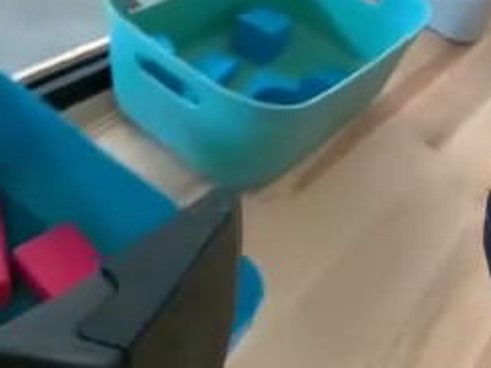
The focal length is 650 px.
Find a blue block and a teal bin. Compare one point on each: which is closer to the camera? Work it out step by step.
Blue block: at (260, 33), depth ≈ 45.7 cm
Teal bin: at (238, 135), depth ≈ 33.9 cm
Depths: 33.9 < 45.7
Closer: teal bin
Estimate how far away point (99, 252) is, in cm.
30.6
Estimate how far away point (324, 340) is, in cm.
32.0
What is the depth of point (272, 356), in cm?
30.6
